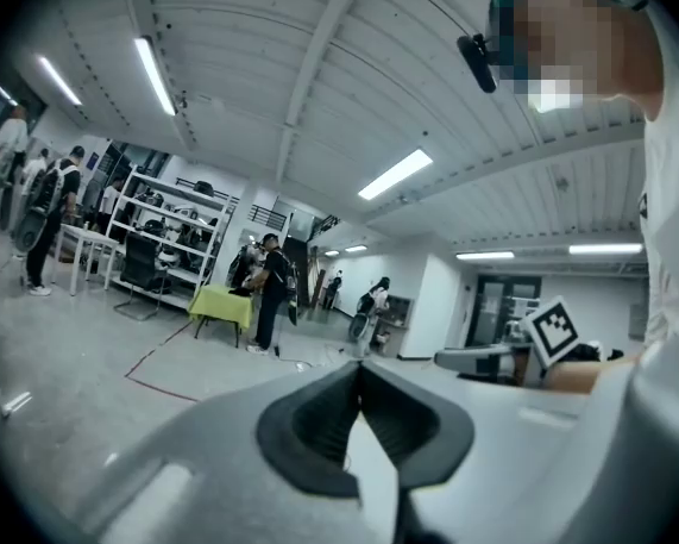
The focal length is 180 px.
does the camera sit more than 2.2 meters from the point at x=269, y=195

yes

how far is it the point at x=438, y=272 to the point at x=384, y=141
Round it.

around 3.2 meters

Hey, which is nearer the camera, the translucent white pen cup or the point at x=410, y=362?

no translucent white pen cup in view

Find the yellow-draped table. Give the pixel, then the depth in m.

x=221, y=305, 1.9 meters

